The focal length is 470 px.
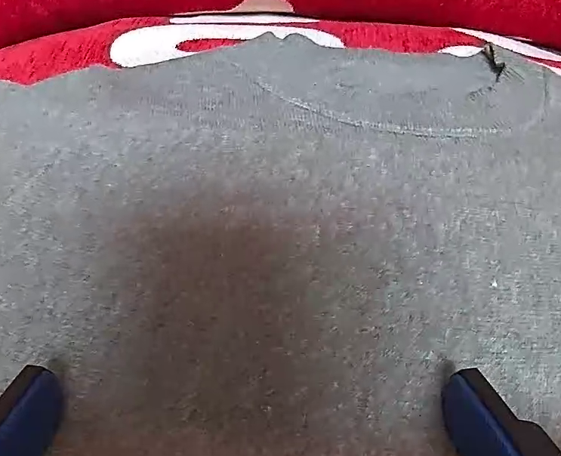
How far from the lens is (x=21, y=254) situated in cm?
13.3

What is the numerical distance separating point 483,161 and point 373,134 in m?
0.049

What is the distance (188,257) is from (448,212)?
93mm

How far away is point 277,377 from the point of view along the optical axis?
0.115m

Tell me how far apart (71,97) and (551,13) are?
0.312 metres

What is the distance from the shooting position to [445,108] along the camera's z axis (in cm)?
20.9

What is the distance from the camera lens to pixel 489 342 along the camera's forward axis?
127 mm

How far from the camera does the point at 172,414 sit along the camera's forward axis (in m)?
0.104

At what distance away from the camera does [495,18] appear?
0.278m

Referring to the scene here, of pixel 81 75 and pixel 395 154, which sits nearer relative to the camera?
pixel 395 154

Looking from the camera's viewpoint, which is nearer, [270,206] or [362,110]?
[270,206]

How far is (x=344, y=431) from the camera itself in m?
0.105

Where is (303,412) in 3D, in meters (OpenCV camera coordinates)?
(0.006, 0.045, 0.108)

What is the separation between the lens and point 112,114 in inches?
7.54

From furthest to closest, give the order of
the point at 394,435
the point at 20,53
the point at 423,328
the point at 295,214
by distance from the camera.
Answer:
the point at 20,53 > the point at 295,214 > the point at 423,328 > the point at 394,435

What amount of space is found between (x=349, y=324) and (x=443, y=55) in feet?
0.636

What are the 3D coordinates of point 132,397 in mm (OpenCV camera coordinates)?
(-36, 42, 106)

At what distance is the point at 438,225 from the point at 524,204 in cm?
4.4

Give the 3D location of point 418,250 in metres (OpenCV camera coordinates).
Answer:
(0.046, 0.007, 0.150)

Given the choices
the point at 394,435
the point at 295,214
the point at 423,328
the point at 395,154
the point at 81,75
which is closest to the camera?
the point at 394,435

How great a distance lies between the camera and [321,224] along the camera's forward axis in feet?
0.510

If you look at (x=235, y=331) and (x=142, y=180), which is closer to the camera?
(x=235, y=331)
